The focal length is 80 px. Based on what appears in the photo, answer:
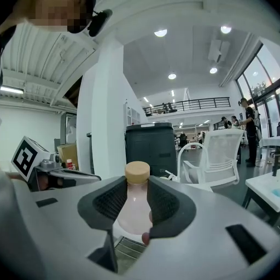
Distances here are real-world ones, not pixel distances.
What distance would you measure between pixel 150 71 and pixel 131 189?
5759mm

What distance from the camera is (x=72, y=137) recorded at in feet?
5.905

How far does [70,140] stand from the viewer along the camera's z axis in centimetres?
175.2

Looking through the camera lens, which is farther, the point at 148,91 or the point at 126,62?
the point at 148,91

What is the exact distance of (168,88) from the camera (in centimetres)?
522.5

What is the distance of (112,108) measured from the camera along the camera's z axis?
67.8 cm

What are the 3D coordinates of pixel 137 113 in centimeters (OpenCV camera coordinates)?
(-7.1, -95.8, 294.9)

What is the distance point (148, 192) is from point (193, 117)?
21.103 ft

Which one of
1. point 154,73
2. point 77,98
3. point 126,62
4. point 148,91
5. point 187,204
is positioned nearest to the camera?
point 187,204

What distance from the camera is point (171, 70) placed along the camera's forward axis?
3914mm

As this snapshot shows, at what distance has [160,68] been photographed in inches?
150.15

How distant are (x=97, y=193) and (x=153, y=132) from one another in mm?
795

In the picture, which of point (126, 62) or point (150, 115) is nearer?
point (126, 62)

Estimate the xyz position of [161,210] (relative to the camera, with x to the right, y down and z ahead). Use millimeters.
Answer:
(23, 77, 73)

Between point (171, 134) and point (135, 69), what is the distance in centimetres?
499.5

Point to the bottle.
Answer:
(134, 210)

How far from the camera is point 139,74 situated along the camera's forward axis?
4.212 meters

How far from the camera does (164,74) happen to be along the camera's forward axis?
13.851 feet
